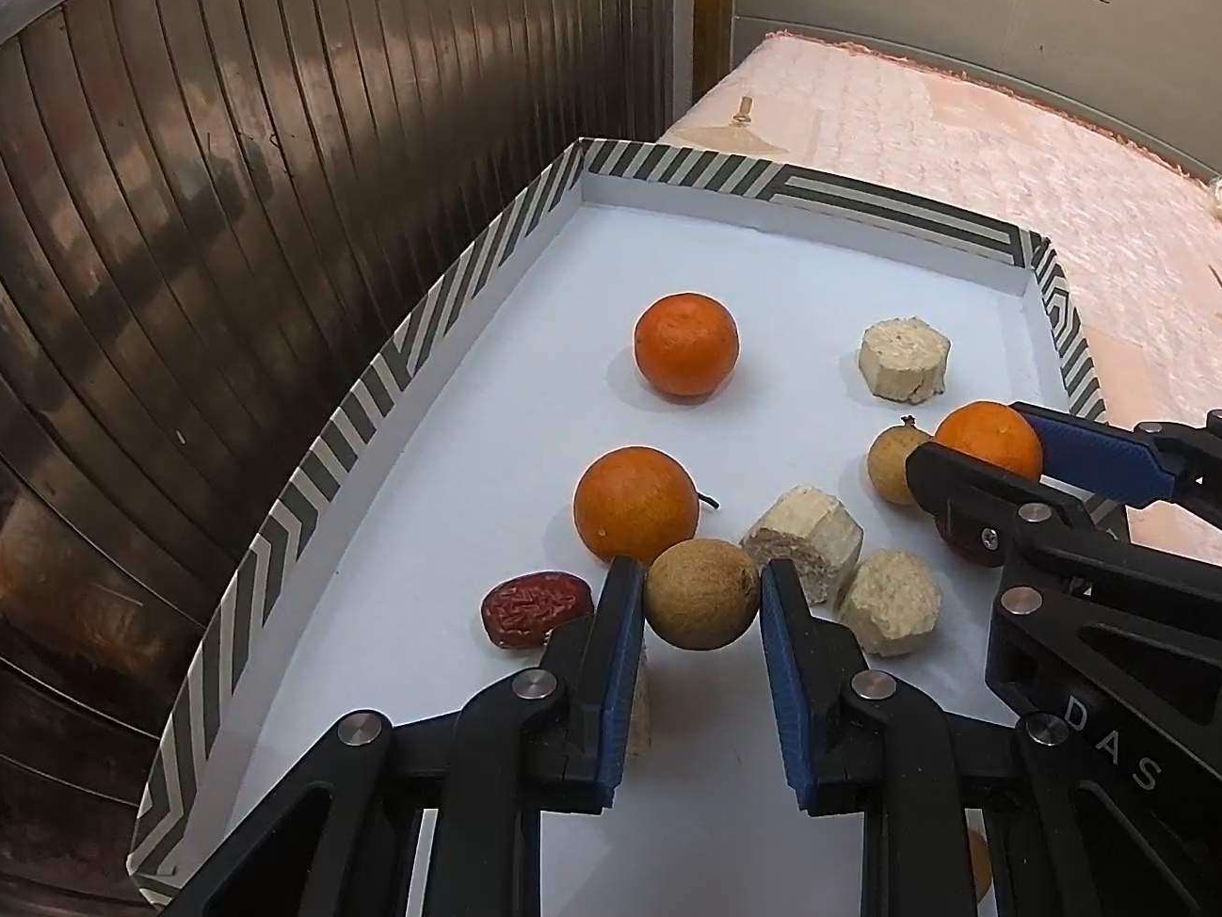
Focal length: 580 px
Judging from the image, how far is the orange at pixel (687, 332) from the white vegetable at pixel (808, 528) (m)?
0.072 m.
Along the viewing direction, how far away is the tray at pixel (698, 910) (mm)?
101 mm.
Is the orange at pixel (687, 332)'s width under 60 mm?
Yep.
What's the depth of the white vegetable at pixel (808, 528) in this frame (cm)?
13.4 cm.
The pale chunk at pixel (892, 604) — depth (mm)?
134 mm.
